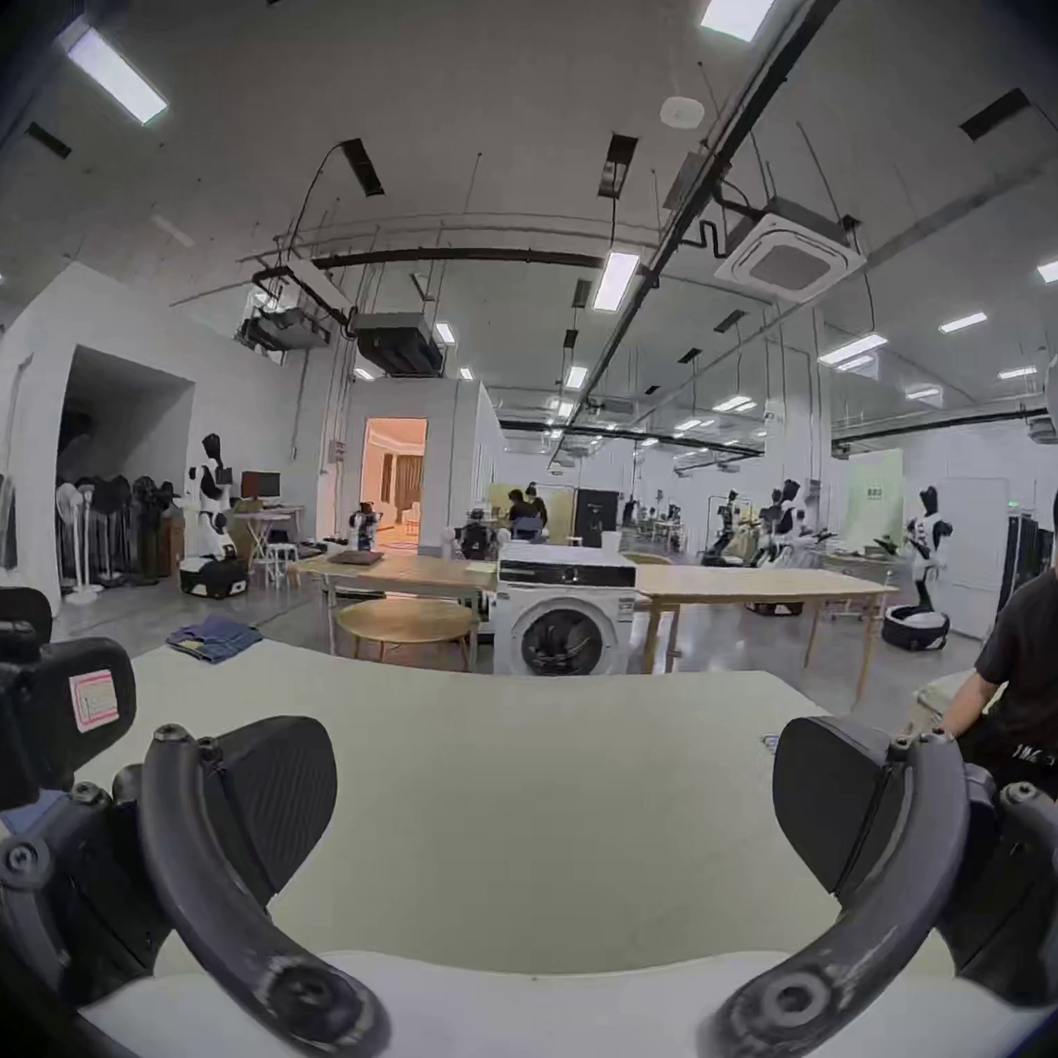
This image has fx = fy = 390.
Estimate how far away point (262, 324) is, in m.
4.066
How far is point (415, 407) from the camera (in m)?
6.196
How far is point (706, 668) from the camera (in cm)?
260.7
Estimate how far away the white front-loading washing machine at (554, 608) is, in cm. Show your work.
Physical size ~ 59.4 cm
Edge pixels: (492, 607), (634, 611)
Size in pixels = sqrt((634 - 492)**2 + (611 - 607)**2) = 142 px
Depth = focal length * physical size / size in pixels = 390 * 59.4 / 142 = 163.1 cm
